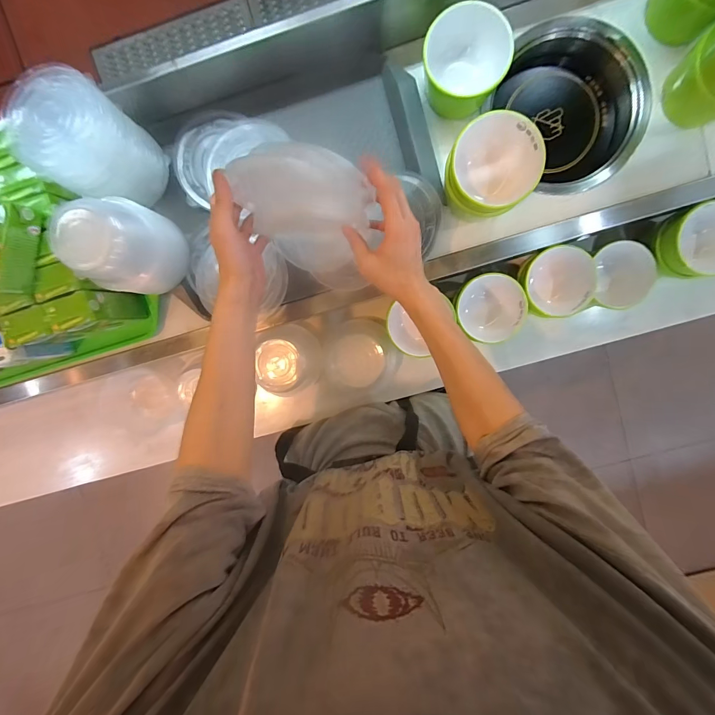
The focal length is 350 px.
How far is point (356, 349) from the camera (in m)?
0.591
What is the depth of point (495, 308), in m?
0.553
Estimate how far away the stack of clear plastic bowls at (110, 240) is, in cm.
45.6
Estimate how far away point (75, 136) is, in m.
0.396
